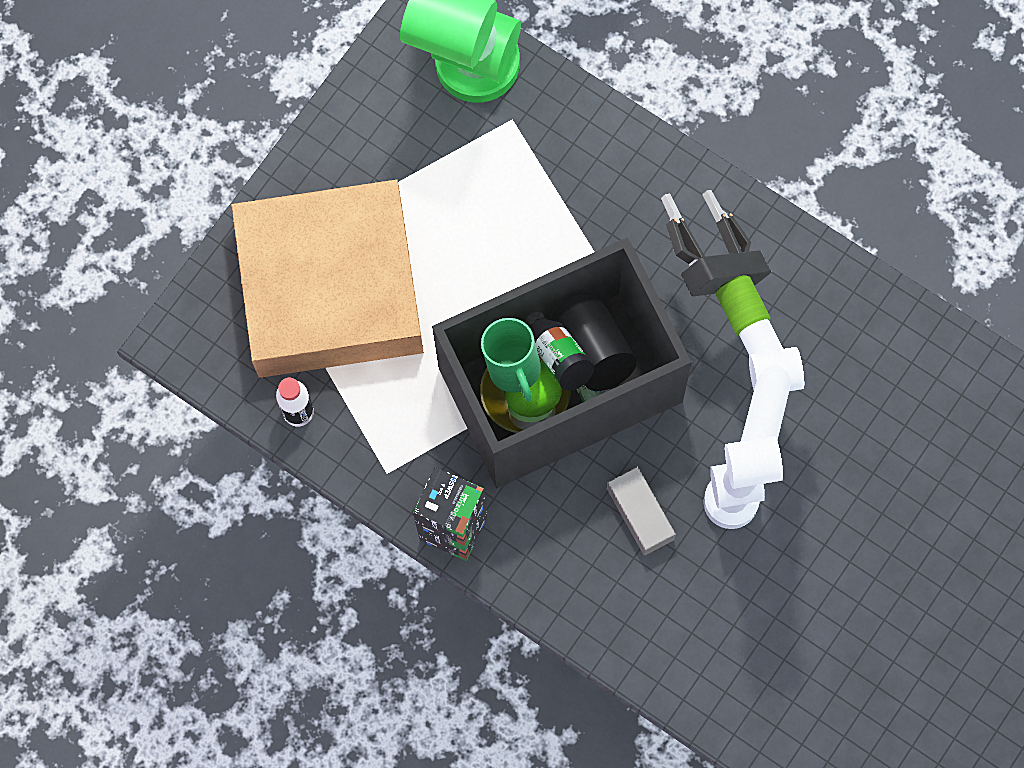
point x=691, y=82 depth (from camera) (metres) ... 4.64
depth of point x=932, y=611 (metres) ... 3.47
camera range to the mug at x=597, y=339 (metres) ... 3.41
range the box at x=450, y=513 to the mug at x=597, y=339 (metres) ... 0.32
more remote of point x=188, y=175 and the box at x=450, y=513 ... point x=188, y=175
